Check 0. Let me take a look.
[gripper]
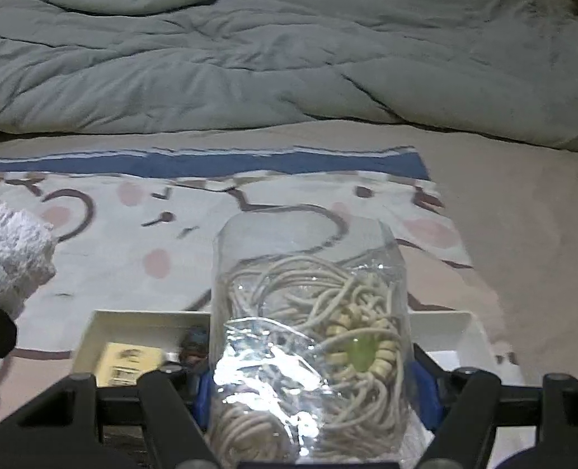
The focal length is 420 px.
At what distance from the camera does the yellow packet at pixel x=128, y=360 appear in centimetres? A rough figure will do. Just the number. 30
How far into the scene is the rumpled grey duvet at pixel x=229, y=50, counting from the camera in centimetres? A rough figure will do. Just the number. 70
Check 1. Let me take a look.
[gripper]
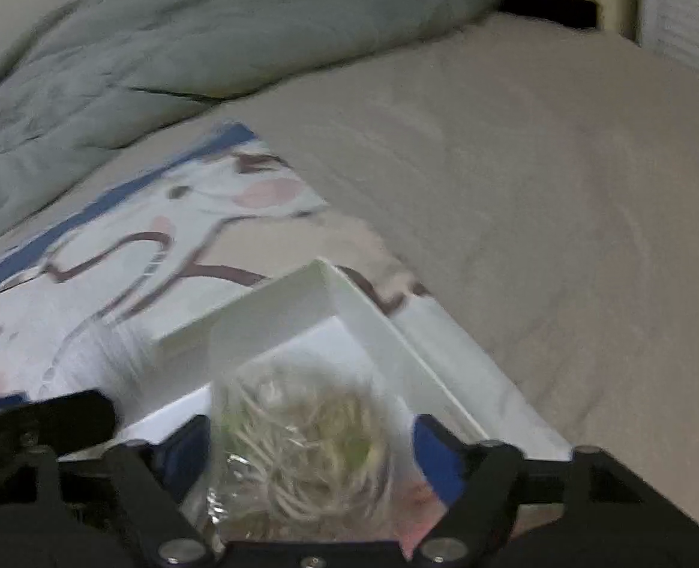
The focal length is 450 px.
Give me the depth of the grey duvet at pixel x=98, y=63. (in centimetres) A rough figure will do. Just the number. 56
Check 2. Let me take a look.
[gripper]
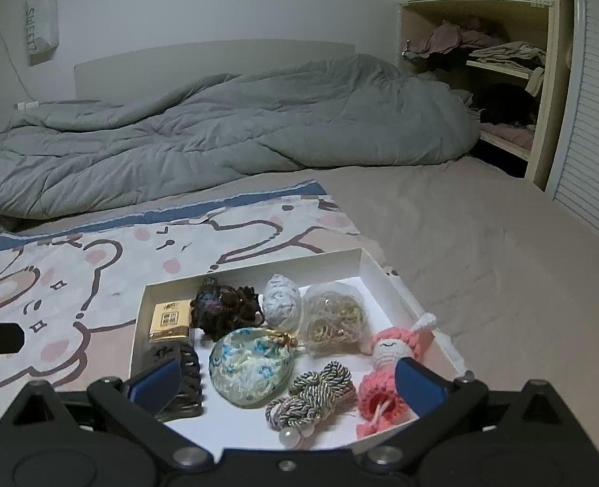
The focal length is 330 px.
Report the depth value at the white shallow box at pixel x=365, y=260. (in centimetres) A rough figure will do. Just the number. 47
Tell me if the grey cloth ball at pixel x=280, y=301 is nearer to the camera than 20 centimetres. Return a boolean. False
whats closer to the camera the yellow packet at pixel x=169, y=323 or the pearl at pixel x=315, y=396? pearl
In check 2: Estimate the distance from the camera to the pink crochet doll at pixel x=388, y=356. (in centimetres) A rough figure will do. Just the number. 31
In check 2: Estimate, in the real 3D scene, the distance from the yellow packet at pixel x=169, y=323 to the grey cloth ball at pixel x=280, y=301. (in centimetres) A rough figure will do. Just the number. 14
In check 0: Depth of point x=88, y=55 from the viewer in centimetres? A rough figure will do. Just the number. 67
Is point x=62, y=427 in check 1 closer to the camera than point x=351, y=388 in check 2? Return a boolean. True
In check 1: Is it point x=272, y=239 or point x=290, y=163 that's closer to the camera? point x=272, y=239
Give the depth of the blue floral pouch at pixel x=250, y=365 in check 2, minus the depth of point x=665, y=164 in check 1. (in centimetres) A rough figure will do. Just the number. -6
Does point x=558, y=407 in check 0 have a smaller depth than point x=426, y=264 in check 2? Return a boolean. True
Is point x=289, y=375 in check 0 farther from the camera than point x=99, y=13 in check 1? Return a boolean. False
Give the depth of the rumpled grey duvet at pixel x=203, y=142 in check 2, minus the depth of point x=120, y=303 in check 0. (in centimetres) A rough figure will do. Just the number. 46
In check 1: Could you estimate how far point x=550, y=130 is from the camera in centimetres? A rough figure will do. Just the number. 44
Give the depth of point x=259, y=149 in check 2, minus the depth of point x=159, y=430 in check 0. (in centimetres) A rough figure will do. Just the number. 79
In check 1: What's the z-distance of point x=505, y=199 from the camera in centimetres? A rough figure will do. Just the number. 37
